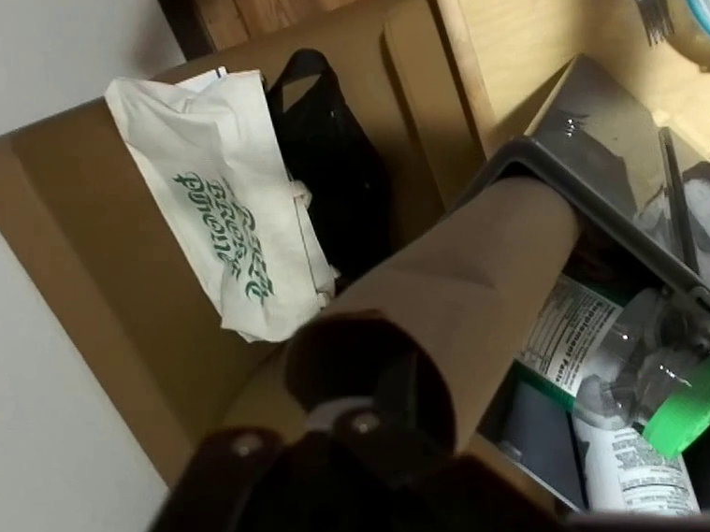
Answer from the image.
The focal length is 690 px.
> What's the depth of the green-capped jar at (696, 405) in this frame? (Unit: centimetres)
30.7 cm
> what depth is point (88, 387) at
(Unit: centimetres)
114.0 cm
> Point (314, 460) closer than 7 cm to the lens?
no
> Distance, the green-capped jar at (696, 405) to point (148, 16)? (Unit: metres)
1.376 m
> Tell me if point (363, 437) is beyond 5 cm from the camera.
yes
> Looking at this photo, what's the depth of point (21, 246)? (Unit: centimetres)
106.8 cm
